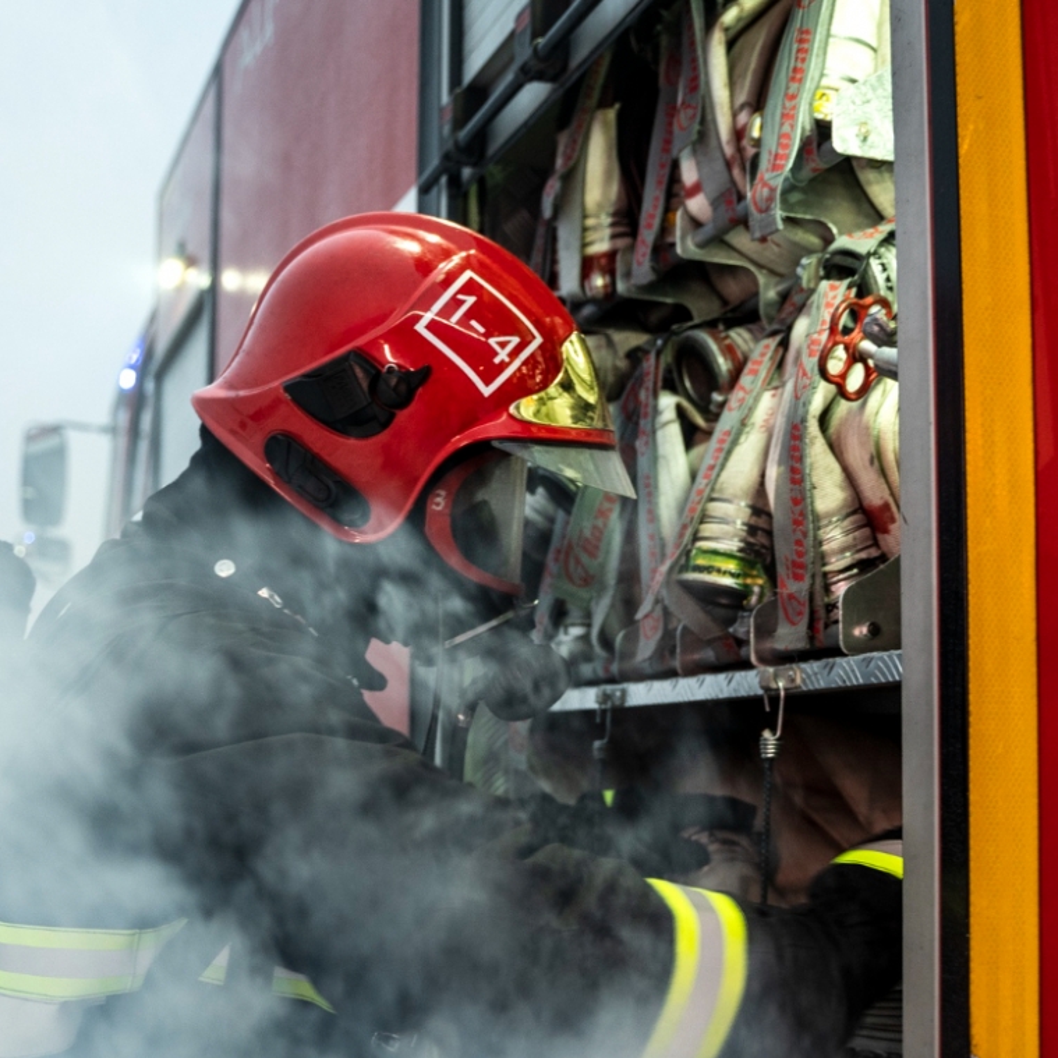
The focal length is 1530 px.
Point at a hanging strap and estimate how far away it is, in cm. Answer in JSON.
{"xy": [792, 481], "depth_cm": 144.2}
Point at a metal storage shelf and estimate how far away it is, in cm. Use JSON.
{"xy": [739, 685], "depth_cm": 142.6}
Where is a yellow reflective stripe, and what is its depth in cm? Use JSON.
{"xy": [62, 958], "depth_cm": 112.5}
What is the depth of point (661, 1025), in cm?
105.0
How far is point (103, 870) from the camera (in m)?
1.11
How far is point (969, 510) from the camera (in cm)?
92.5
